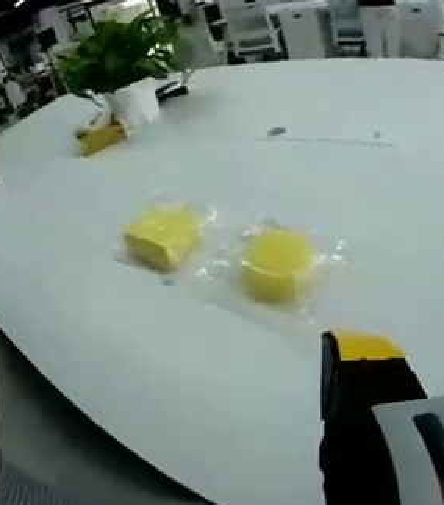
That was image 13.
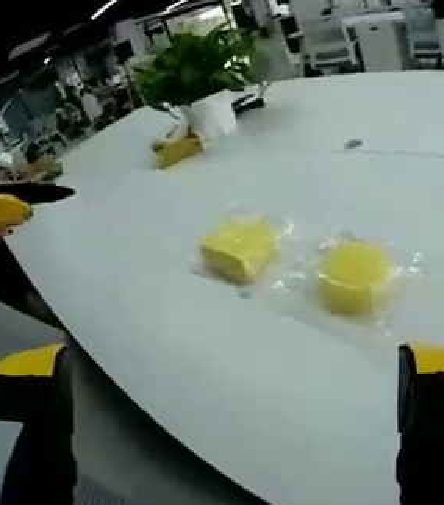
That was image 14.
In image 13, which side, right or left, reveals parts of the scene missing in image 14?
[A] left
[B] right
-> B
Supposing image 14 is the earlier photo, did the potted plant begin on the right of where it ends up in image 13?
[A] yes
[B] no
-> A
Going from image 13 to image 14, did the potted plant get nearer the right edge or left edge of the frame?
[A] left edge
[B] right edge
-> B
